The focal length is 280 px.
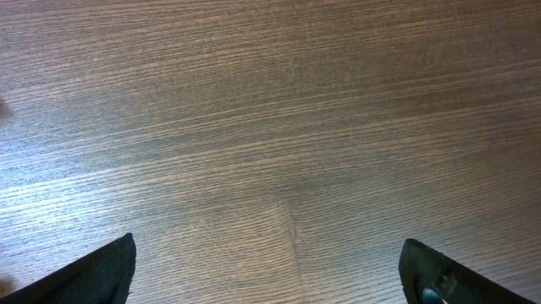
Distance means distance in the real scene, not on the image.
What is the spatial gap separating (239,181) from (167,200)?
0.052 metres

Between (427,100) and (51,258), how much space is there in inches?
11.53

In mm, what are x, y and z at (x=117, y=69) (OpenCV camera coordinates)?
(-107, -58, 193)

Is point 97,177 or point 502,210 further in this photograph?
point 502,210

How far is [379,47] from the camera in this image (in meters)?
0.210

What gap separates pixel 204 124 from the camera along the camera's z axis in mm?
196

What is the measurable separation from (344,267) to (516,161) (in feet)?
0.526

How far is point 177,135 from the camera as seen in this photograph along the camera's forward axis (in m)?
0.194

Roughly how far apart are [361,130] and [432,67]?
7.7cm

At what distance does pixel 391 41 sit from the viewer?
0.211m

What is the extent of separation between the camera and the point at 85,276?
7.0 centimetres

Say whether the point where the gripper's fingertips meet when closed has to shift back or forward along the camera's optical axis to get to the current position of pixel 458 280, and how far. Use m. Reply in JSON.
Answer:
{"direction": "back", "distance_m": 0.028}

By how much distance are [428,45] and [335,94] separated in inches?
3.39

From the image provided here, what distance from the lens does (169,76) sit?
0.643 feet

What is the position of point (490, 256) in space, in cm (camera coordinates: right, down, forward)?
(17.1, 8.1, 20.8)

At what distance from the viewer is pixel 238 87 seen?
20.0 cm

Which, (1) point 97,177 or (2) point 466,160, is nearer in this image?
(1) point 97,177

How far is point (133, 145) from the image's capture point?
19.1 cm

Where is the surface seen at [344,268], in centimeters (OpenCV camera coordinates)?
(5.6, 8.5, 19.9)

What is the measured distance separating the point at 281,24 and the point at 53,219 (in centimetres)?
21.2

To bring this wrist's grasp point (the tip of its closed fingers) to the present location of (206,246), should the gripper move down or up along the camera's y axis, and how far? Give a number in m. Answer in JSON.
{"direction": "down", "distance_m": 0.032}

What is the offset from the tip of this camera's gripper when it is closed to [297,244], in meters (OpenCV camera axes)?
(0.021, 0.032, 0.102)

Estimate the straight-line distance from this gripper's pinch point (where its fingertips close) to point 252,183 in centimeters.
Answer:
10.3

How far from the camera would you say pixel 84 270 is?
0.069m

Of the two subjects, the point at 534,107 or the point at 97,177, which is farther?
the point at 534,107
